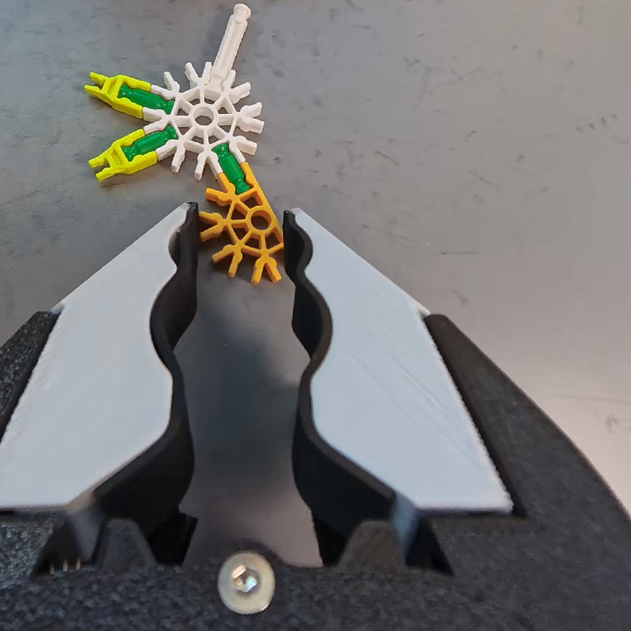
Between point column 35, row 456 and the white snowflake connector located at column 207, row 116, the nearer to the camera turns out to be point column 35, row 456.
